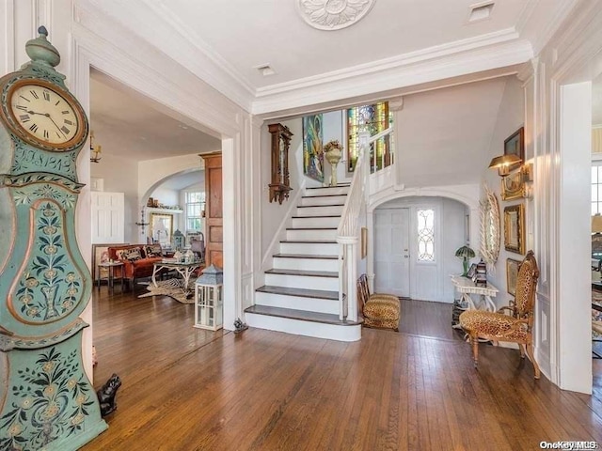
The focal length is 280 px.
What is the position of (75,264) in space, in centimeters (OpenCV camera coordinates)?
(-130, 22, 162)

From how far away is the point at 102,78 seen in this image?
2080 millimetres

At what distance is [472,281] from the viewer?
439 cm

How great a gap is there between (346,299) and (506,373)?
1.62 metres

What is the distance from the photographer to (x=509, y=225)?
11.7 feet

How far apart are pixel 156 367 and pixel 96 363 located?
60 centimetres

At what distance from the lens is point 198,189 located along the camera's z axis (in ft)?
36.7

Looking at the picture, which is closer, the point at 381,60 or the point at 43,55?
the point at 43,55

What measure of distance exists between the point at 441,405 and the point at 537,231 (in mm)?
1737

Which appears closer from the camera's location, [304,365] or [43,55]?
[43,55]

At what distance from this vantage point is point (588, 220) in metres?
2.18

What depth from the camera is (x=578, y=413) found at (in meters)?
1.92

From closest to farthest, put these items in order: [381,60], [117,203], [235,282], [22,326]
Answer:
[22,326], [381,60], [235,282], [117,203]

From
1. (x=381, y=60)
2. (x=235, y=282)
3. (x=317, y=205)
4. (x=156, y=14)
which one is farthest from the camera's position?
(x=317, y=205)

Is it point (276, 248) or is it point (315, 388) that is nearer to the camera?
point (315, 388)

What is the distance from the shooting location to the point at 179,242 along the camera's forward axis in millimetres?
9281

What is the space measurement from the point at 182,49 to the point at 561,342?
4061 mm

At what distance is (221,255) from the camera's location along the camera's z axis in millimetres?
4344

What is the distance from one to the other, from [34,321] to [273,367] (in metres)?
1.79

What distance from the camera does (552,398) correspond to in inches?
82.0

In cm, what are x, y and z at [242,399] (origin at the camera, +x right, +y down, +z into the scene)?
(-44, 131, 210)

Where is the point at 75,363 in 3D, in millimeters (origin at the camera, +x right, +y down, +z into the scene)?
(-1309, 801, 1634)

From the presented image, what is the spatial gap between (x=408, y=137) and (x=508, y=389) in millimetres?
3575
